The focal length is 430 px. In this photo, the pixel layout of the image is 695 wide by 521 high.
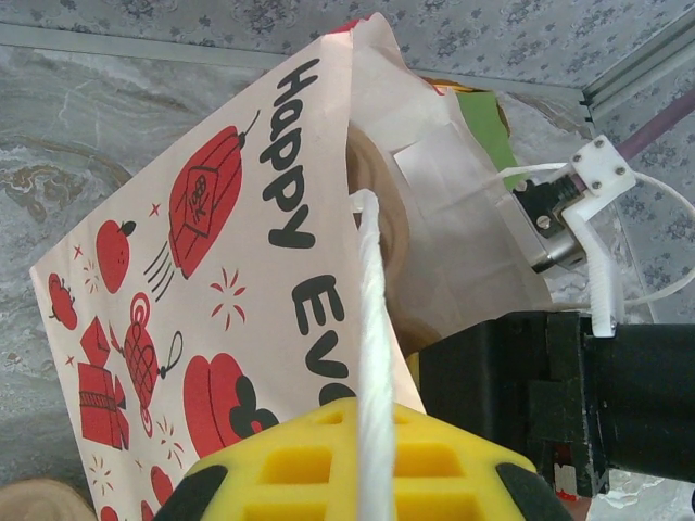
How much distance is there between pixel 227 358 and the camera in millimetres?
146

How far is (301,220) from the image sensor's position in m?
0.125

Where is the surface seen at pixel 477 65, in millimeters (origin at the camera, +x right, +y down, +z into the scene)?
(169, -265, 575)

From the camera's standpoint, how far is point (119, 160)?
0.371 m

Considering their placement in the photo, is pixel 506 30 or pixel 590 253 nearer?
pixel 590 253

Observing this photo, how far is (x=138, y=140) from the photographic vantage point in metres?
0.382

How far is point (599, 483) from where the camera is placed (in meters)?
0.143

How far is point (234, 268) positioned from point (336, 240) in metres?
0.046

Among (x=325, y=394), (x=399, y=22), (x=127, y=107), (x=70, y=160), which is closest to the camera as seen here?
(x=325, y=394)

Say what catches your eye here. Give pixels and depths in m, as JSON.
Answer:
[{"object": "bag", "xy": [217, 270], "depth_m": 0.150}]

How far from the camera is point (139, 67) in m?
0.400

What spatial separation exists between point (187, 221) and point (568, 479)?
16.2 cm

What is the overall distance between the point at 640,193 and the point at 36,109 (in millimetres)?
773

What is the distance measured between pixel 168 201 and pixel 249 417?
9.3cm

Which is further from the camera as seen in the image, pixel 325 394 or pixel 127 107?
pixel 127 107

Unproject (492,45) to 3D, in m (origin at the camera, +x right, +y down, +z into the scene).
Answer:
(0.178, -0.276, 0.539)

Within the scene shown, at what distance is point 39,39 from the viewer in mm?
375

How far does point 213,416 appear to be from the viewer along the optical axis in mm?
153
